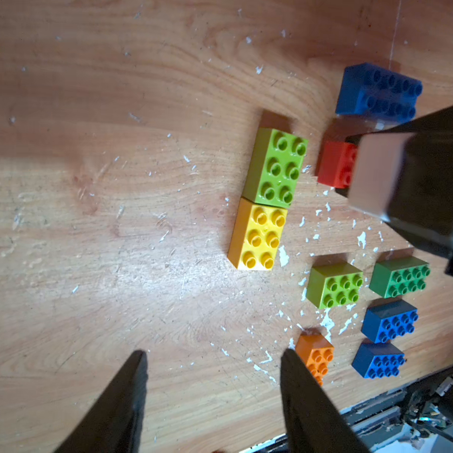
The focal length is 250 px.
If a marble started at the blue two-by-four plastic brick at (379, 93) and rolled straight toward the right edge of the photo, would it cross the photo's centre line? No.
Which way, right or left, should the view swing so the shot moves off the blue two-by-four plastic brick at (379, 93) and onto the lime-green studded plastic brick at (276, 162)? Left.
